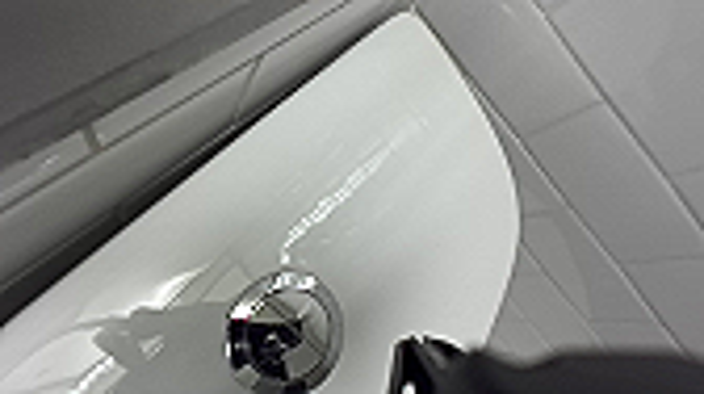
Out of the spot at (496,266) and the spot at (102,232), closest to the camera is the spot at (102,232).
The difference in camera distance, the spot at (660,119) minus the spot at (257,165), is 2.0 inches.
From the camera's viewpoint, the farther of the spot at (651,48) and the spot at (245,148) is the spot at (651,48).
